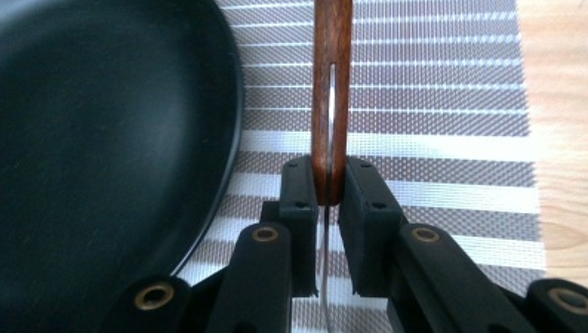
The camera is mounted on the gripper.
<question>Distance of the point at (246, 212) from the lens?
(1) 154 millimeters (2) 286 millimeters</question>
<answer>1</answer>
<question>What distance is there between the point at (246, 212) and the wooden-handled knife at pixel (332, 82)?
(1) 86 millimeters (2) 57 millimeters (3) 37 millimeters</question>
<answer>1</answer>
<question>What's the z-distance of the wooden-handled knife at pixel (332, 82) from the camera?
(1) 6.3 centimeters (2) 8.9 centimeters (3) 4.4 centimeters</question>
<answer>2</answer>
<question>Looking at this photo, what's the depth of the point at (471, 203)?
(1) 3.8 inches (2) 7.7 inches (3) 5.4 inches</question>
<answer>3</answer>
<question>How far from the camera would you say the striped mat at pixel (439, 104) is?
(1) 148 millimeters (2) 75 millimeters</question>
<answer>1</answer>
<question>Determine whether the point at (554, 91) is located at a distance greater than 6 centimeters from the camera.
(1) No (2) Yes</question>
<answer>2</answer>
